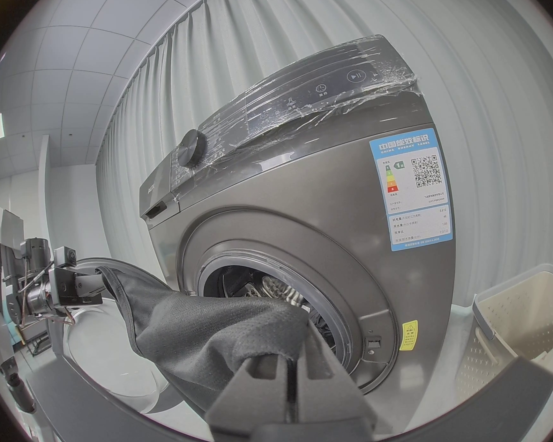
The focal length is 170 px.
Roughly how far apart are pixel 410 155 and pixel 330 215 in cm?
9.8

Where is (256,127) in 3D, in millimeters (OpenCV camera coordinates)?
(-24, -108, 177)

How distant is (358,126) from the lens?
134 millimetres

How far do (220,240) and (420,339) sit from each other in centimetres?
32.5

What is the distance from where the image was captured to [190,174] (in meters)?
0.241

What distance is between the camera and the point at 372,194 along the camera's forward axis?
142 mm

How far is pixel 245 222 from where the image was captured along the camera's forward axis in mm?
229

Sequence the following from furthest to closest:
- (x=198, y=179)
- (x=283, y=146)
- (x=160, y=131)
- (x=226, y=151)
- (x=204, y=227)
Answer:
(x=160, y=131) → (x=204, y=227) → (x=198, y=179) → (x=226, y=151) → (x=283, y=146)

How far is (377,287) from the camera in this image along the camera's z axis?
15.7cm

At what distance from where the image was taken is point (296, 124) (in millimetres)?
157

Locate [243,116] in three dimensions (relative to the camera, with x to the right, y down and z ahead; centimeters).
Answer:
(-4.3, -13.1, 18.8)

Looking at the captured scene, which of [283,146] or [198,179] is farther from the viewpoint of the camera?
[198,179]

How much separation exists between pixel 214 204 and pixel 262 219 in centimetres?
8.1

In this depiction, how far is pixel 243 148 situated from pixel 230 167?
33mm

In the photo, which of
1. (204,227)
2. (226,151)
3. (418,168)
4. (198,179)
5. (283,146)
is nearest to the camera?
(418,168)

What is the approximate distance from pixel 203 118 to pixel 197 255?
3.196 feet

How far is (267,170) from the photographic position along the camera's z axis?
18.7 centimetres

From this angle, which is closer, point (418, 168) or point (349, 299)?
point (418, 168)

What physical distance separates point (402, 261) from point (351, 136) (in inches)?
5.29

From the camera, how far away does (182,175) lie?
0.833 feet

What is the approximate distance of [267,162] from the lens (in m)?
0.185

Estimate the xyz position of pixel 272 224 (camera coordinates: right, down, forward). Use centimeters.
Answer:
(-0.5, 0.5, 20.8)

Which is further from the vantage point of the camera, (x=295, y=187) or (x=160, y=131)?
(x=160, y=131)
